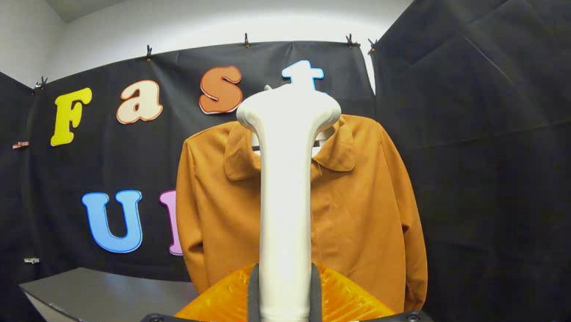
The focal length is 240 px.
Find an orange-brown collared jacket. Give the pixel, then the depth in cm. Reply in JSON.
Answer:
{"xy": [370, 209], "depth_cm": 39.3}

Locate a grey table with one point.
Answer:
(105, 297)

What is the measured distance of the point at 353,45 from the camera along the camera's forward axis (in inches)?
45.90

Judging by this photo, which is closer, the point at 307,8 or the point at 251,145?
the point at 251,145

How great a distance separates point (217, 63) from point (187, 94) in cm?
22.1

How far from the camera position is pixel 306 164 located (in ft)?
0.494

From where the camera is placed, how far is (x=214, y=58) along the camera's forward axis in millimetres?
1007

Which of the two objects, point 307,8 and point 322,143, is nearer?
point 322,143

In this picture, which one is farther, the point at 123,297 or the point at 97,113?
the point at 97,113

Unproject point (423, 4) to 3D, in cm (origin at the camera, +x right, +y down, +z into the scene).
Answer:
(54.8, -71.2, 64.0)

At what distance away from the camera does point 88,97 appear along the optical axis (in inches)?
32.96

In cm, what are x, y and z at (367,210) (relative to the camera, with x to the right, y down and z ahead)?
(14.1, 9.7, 39.2)

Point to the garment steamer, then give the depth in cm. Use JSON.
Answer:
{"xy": [286, 194], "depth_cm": 13.7}

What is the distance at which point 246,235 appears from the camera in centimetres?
37.9

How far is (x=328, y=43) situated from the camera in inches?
44.76

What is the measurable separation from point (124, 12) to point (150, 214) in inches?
57.56

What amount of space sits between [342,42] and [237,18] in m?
0.608

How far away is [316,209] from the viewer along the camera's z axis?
393mm

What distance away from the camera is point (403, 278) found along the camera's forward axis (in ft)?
1.166

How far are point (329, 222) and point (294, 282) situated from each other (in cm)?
28.8
